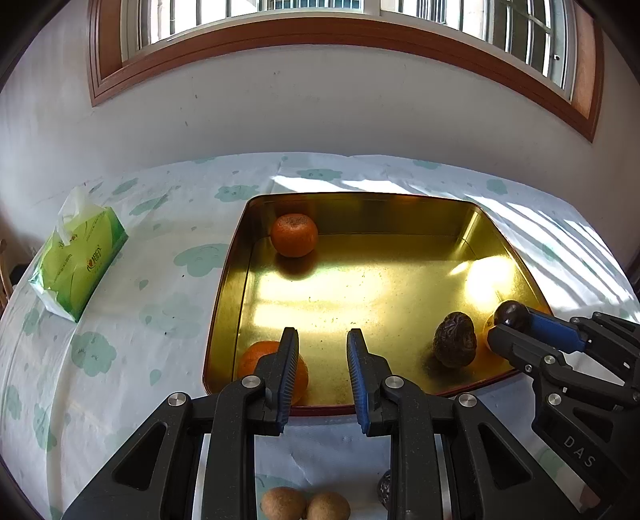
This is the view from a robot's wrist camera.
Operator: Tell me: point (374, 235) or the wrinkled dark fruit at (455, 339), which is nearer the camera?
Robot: the wrinkled dark fruit at (455, 339)
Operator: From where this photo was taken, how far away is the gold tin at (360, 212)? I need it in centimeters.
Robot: 23.1 cm
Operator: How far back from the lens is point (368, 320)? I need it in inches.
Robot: 7.2 in
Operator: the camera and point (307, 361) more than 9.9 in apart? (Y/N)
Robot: N
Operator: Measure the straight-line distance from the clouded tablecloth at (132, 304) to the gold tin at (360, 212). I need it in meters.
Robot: 0.240 m
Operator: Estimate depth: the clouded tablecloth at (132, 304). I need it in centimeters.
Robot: 18.2 cm
